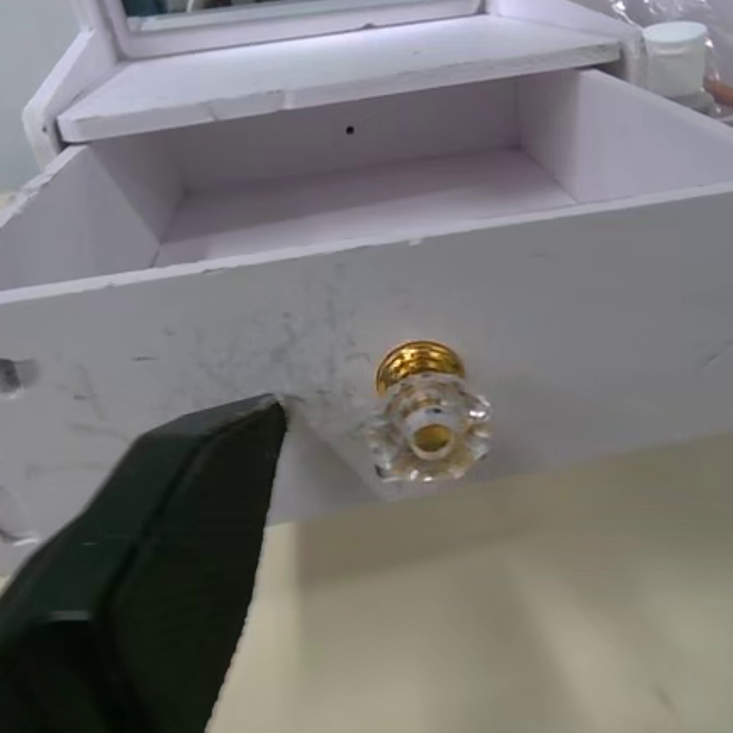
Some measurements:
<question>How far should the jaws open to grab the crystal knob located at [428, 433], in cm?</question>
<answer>About 1.8 centimeters</answer>
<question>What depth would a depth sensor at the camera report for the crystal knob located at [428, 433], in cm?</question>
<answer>About 10.3 centimeters</answer>
